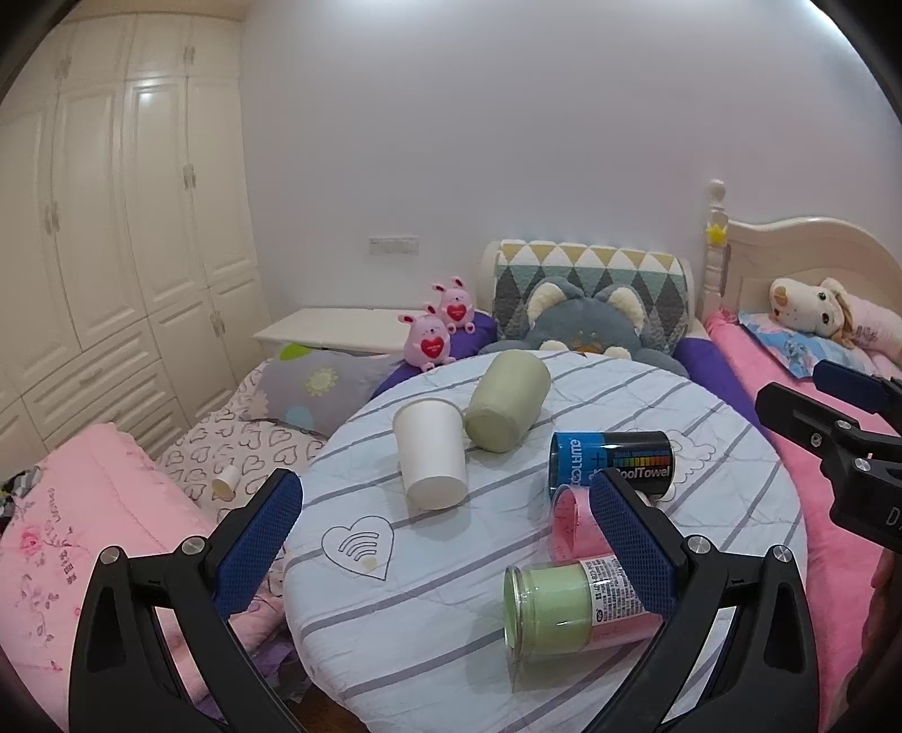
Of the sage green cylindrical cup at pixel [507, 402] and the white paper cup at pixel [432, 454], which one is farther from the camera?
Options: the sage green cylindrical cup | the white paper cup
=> the sage green cylindrical cup
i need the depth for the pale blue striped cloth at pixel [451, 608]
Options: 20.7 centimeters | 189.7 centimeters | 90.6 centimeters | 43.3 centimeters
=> 20.7 centimeters
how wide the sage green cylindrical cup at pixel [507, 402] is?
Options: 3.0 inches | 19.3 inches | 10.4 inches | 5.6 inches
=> 3.0 inches
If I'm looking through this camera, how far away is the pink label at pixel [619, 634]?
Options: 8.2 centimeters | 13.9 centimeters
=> 13.9 centimeters
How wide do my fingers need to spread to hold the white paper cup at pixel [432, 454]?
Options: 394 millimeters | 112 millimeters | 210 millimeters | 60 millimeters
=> 60 millimeters
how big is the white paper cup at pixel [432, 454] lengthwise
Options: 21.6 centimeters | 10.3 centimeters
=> 10.3 centimeters
